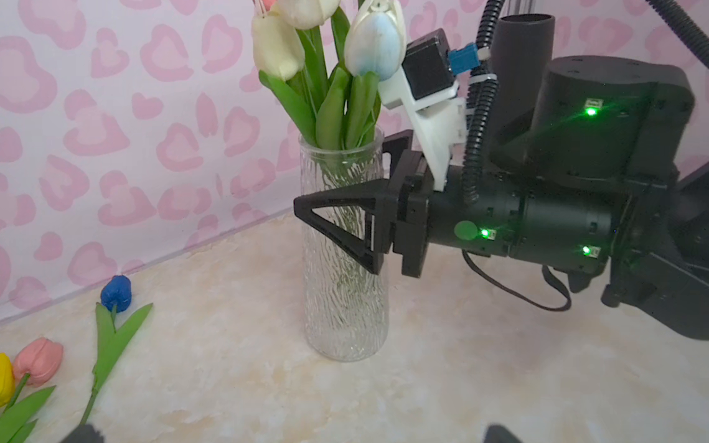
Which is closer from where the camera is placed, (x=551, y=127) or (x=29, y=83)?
(x=551, y=127)

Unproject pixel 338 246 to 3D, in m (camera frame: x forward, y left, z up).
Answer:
(0.350, 0.017, -0.019)

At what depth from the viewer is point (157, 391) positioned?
1.213 feet

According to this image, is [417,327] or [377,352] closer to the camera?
[377,352]

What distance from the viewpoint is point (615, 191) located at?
0.27 m

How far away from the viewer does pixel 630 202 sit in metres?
0.27

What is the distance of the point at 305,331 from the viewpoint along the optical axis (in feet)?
1.42

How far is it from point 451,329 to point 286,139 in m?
0.34

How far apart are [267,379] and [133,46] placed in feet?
1.22

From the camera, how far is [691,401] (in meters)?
0.39

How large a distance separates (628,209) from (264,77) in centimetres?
23.4

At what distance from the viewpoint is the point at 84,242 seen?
0.48m

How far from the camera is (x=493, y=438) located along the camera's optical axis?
0.10m

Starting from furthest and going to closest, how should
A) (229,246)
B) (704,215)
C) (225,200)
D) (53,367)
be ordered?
(225,200)
(229,246)
(53,367)
(704,215)

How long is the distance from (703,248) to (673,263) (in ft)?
0.05

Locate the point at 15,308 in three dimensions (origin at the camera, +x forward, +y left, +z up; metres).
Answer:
(0.460, 0.423, -0.103)

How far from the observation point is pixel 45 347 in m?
0.37
